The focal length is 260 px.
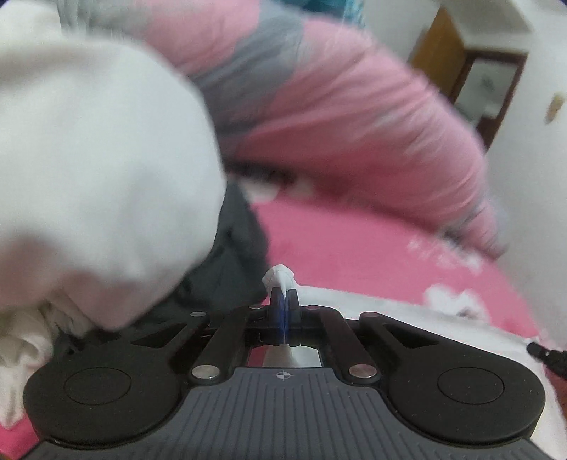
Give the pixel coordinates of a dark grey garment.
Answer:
[237, 254]

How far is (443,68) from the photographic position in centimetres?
154.0

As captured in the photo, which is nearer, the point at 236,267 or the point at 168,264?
the point at 168,264

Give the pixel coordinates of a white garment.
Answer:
(390,305)

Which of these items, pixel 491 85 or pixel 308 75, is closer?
pixel 308 75

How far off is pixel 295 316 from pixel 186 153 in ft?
0.328

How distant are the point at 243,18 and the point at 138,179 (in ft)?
0.783

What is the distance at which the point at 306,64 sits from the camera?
0.253 metres

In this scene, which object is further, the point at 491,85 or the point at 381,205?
the point at 491,85

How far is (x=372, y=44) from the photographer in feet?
0.999

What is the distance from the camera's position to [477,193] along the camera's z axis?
0.485 meters

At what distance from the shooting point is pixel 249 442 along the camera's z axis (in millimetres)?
39

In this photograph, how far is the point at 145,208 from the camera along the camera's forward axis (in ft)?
0.332

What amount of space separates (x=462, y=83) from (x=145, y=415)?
2656 mm

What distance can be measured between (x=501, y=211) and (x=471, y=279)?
436mm

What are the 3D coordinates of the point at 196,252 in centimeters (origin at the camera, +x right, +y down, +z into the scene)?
(-4.8, 1.0, 13.8)

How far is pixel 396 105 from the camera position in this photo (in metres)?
0.306

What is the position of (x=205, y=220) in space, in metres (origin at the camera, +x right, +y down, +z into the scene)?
(-0.045, -0.008, 0.144)

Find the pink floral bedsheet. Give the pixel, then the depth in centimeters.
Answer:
(340, 247), 33.7 centimeters

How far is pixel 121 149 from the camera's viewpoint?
0.091 meters
